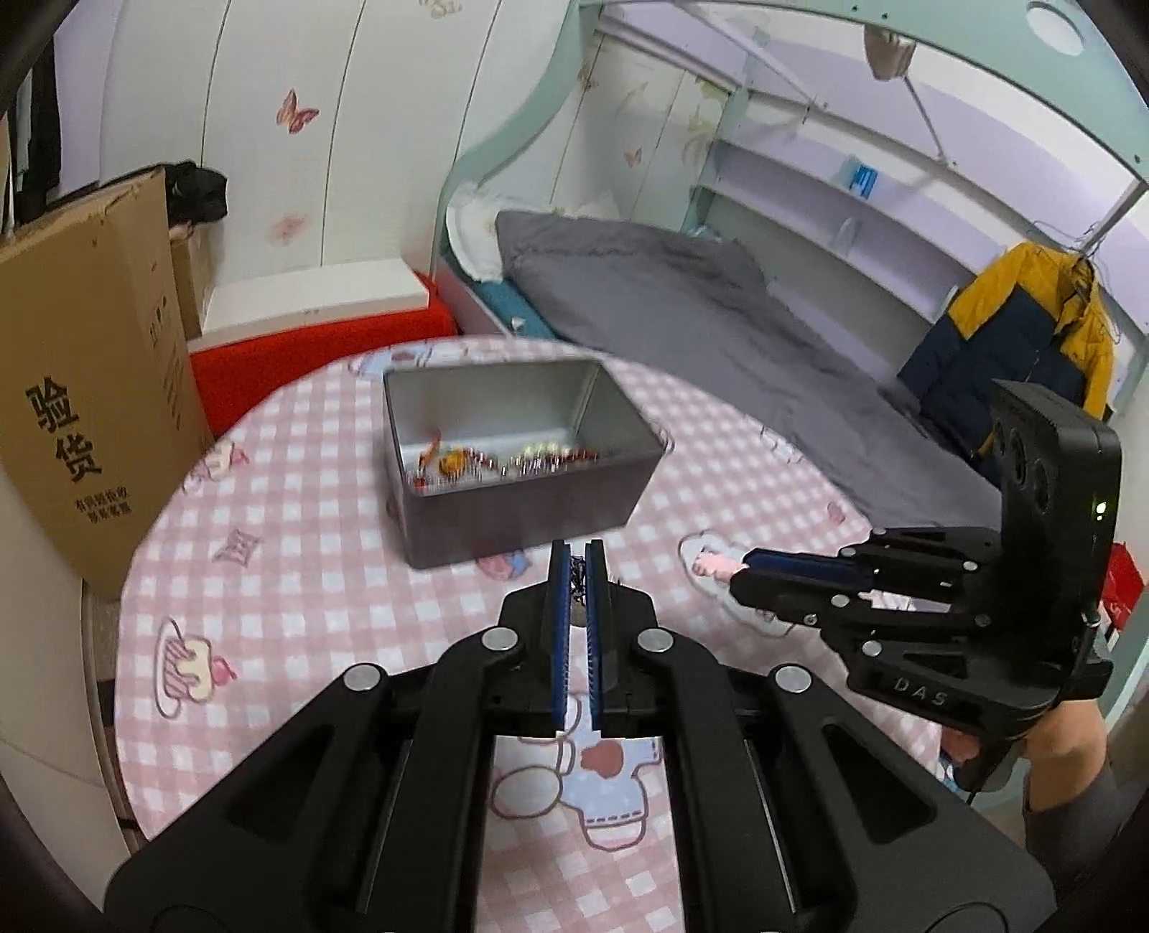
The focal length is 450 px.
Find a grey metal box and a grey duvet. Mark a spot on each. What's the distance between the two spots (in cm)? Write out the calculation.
Grey metal box: pixel (496, 410), depth: about 29.1 cm
Grey duvet: pixel (672, 303), depth: about 113.6 cm
Offset across the image: about 47.0 cm
Depth offset = 113.6 - 29.1 = 84.5 cm
Total distance = sqrt(offset across the image^2 + depth offset^2) = sqrt(47.0^2 + 84.5^2) = 96.7 cm
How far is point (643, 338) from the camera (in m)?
0.958
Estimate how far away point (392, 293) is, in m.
1.062
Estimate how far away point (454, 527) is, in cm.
20.7
